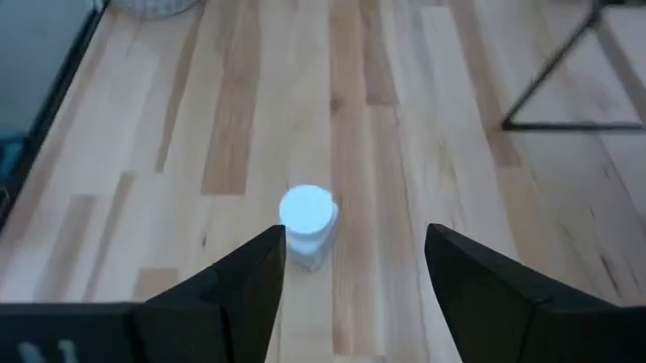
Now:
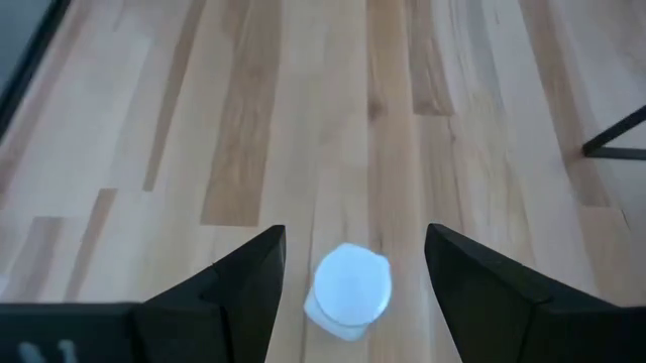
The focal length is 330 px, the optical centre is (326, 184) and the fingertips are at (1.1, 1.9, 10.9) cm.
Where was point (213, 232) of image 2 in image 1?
[210, 201]
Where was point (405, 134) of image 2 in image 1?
[359, 121]
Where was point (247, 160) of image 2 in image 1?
[236, 146]
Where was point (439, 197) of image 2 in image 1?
[387, 169]
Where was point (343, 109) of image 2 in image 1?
[310, 105]
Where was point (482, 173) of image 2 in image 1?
[421, 149]
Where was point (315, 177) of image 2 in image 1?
[289, 157]
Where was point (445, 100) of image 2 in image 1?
[392, 93]
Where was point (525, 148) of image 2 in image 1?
[455, 127]
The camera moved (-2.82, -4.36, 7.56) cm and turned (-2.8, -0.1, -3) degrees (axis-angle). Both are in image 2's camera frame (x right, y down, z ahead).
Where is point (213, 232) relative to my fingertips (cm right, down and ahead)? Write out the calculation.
Same point in image 1: (210, 201)
Lens distortion: small
With the camera's turn undone = (210, 201) rotated by (2.8, 0.1, 3) degrees = (210, 179)
Parallax in y = 179 - 232 = -53 px
Pixels from centre = 179 - 184 = -5 px
Depth = (focal length · move down - pixels from centre · move ahead) / parallax = (330 · (-4.36) - (-5) · 7.56) / (-53) = (-1438.8 - (-37.8)) / (-53) = -1401 / (-53) = 26.4 cm
Right of the camera = (x - centre x) · depth / focal length = (213 - 326) · 26.4 / 330 = -9.0 cm
Down from the camera = (y - centre y) · depth / focal length = (232 - 184) · 26.4 / 330 = 3.8 cm
Offset = (right, down, depth) - fingertips = (-9.0, 3.8, 26.4) - (1.1, 1.9, 10.9) = (-10.1, 1.9, 15.5) cm
Between the fingers? no
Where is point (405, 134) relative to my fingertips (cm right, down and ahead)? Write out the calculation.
Same point in image 1: (359, 121)
Lens distortion: small
With the camera's turn undone = (359, 121) rotated by (2.8, 0.1, 3) degrees = (364, 106)
Parallax in x = 364 - 405 = -41 px
Pixels from centre = 364 - 326 = 38 px
Depth = (focal length · move right - pixels from centre · move ahead) / parallax = (330 · (-2.82) - 38 · 7.56) / (-41) = (-930.6 - 287.28) / (-41) = -1217.88 / (-41) = 29.7 cm
Right of the camera = (x - centre x) · depth / focal length = (405 - 326) · 29.7 / 330 = 7.1 cm
Down from the camera = (y - centre y) · depth / focal length = (134 - 184) · 29.7 / 330 = -4.5 cm
Offset = (right, down, depth) - fingertips = (7.1, -4.5, 29.7) - (1.1, 1.9, 10.9) = (6.0, -6.4, 18.8) cm
Between the fingers? no
